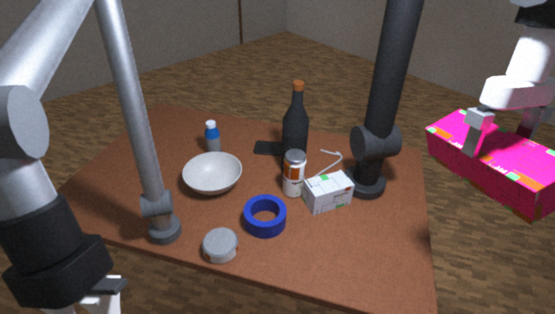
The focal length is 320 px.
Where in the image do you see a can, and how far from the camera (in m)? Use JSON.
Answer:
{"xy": [220, 245], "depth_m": 0.750}

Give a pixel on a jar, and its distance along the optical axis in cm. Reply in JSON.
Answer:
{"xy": [294, 172], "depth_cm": 85.5}

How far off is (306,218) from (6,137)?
717 mm

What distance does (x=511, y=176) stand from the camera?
431mm

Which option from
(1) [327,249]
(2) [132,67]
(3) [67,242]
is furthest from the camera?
(1) [327,249]

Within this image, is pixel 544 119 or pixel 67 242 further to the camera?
pixel 544 119

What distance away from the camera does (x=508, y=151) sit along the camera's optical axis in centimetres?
46.4

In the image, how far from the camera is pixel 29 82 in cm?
27.4

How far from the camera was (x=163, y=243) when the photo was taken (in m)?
0.781

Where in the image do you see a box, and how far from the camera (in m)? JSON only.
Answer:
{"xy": [498, 166], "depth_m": 0.451}

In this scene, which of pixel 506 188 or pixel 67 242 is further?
pixel 506 188

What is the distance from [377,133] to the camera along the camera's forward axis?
80.5cm

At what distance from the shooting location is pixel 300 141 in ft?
2.967

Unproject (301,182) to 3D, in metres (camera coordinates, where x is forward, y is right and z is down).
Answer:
(0.888, 0.066, 0.070)

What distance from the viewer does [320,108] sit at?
9.118 feet

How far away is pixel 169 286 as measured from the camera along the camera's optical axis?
1.492 metres

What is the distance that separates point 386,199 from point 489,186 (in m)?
0.450

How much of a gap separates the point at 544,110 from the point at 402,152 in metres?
0.636

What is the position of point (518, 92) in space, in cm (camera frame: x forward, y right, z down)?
(42.1, 31.7, -8.5)

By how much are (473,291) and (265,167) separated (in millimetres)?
1233
